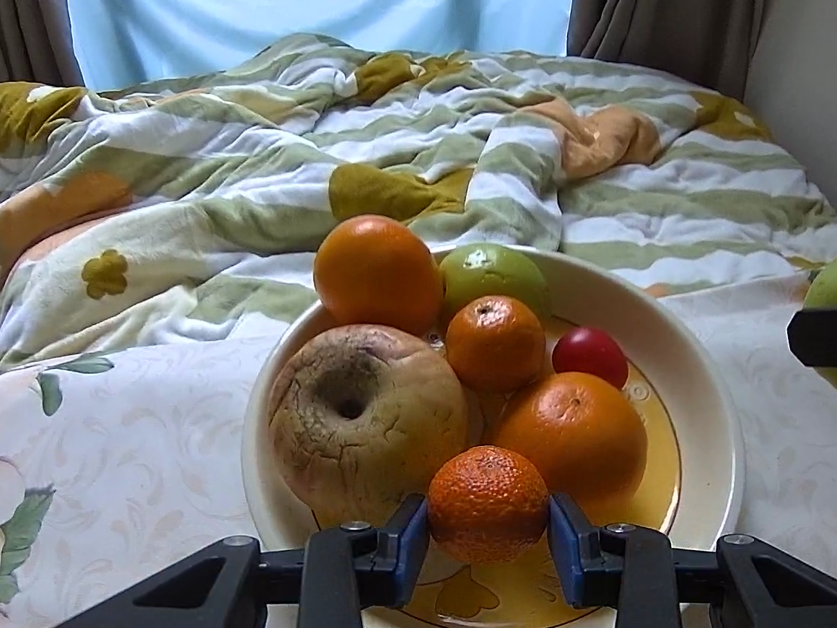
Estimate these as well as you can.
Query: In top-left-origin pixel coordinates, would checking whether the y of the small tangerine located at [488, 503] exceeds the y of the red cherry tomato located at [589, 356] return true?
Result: yes
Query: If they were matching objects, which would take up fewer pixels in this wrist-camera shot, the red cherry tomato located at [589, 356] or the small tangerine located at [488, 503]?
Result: the red cherry tomato
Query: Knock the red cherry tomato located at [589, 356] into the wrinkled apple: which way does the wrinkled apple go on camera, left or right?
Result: left
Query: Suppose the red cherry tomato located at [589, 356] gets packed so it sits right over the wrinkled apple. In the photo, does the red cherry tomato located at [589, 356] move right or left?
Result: left
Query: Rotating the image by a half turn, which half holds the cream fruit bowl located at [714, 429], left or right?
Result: left
